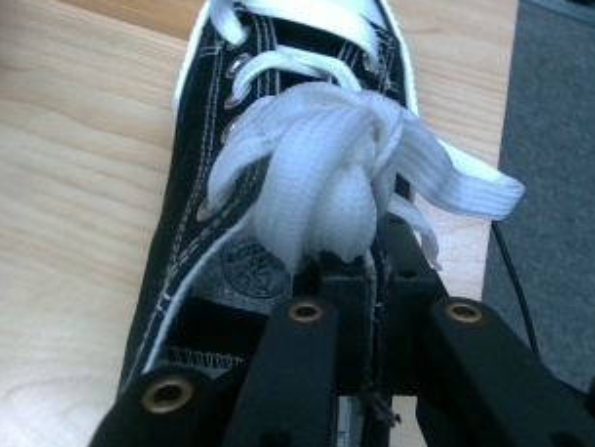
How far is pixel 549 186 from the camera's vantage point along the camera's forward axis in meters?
0.914

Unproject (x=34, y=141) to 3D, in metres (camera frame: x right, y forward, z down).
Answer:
(-0.114, 0.188, -0.035)

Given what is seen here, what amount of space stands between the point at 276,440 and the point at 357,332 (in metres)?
0.036

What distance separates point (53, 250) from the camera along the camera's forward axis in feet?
0.569

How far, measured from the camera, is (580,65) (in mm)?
1029

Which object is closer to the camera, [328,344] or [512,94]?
[328,344]

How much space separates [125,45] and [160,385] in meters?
0.193

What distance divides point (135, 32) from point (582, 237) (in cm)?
97.7

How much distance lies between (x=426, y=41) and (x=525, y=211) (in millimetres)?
793

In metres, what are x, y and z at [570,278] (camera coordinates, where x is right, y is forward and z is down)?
(0.571, 0.854, 0.114)

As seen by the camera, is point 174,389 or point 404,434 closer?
point 174,389

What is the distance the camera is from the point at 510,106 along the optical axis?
970mm

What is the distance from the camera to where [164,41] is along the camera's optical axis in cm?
21.0

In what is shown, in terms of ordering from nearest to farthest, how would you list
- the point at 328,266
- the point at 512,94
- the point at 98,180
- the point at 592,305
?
1. the point at 328,266
2. the point at 98,180
3. the point at 592,305
4. the point at 512,94

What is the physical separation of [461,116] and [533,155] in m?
0.860

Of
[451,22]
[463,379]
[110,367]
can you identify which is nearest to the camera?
[463,379]

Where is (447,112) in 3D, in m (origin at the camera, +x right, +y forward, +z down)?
(0.076, 0.211, -0.056)

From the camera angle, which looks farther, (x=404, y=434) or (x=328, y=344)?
(x=404, y=434)

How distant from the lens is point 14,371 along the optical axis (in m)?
0.158

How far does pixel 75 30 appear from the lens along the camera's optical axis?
208mm

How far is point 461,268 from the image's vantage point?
185 millimetres

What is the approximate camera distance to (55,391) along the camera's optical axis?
0.157m
